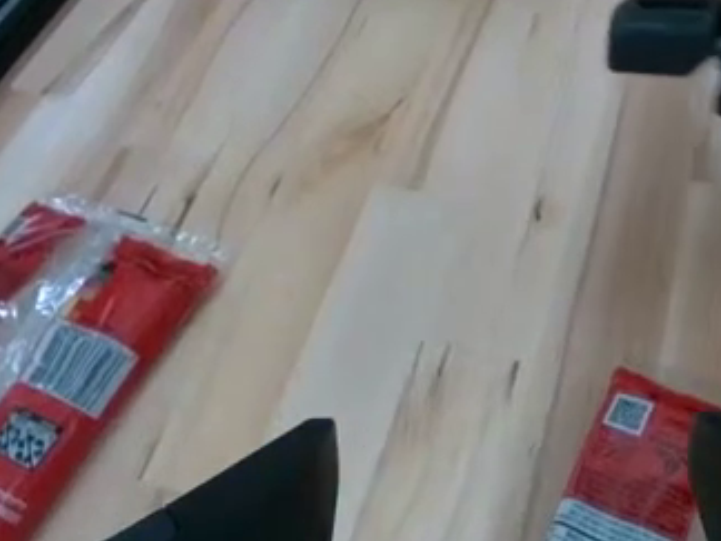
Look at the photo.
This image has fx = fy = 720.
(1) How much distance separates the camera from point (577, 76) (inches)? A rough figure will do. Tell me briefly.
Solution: Point (577, 76) has a depth from the camera of 13 inches.
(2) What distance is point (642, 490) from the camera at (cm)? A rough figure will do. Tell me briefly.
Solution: From the lens, point (642, 490) is about 21 centimetres away.
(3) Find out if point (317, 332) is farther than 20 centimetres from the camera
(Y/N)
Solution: Y
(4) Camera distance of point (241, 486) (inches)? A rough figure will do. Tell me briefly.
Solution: Relative to the camera, point (241, 486) sits at a depth of 3 inches.
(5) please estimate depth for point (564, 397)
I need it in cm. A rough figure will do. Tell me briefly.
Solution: Seen from the camera, point (564, 397) lies at a depth of 25 centimetres.
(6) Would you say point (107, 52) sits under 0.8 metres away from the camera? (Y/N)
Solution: Y
